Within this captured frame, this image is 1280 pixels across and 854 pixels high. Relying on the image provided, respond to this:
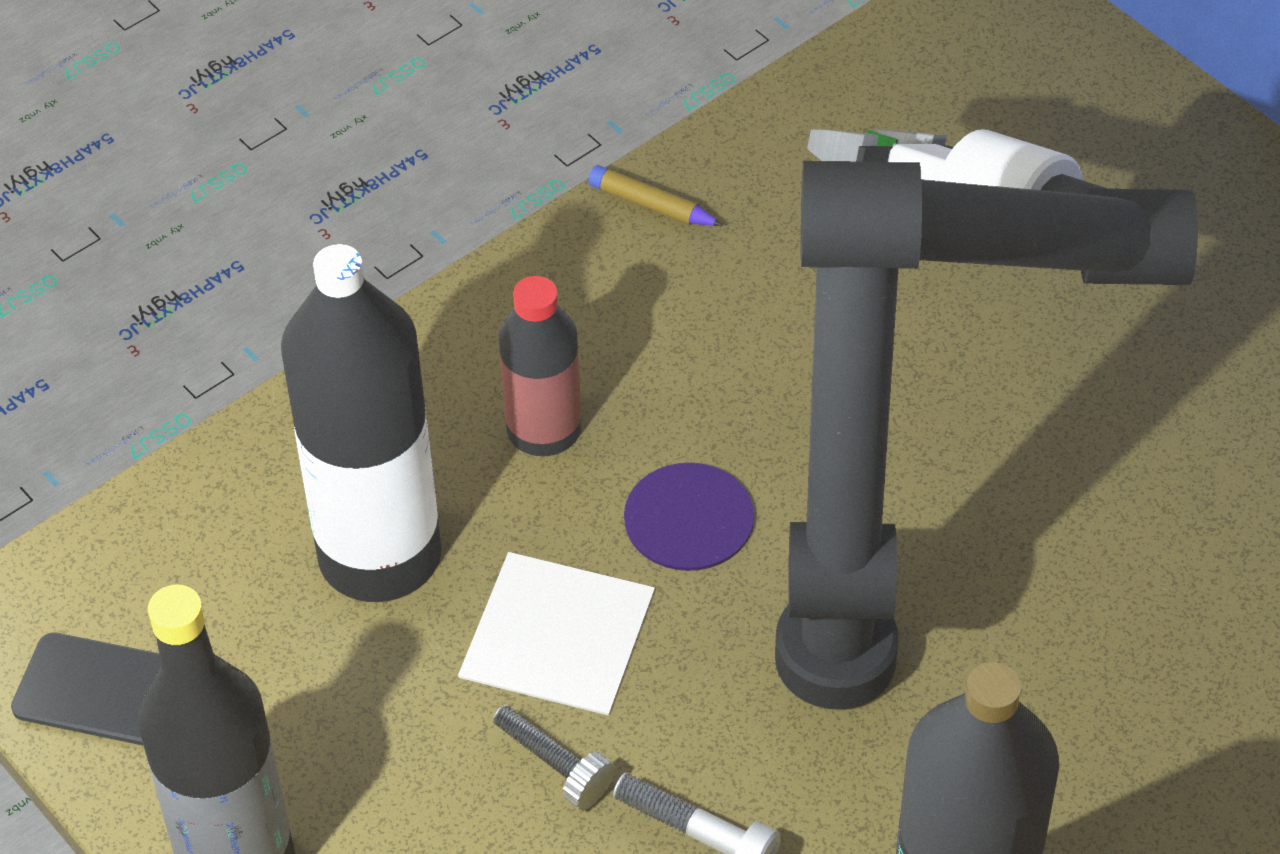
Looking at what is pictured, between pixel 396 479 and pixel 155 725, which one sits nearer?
pixel 155 725

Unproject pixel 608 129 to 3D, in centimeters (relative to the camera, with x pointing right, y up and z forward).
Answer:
(-3.4, 32.0, 317.2)

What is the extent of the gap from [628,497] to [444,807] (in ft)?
0.918

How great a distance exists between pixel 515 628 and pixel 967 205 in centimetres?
47.4

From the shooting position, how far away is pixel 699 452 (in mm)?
2140

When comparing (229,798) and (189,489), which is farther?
(189,489)

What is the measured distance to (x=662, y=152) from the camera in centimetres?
232.3

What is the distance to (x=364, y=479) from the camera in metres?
1.951

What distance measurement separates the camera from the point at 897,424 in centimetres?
215.3

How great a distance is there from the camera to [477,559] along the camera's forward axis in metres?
2.085

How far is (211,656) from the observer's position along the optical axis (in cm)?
173.6

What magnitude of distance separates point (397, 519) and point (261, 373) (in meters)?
1.007

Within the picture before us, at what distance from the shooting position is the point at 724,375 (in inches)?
85.98

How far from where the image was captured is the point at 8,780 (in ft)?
8.806

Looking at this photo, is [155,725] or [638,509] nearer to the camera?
[155,725]

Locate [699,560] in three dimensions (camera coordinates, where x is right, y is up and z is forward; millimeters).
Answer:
(42, -94, 2077)

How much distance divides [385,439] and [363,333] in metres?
0.090

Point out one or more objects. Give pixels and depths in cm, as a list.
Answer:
- bottle (208, 741): 175.9 cm
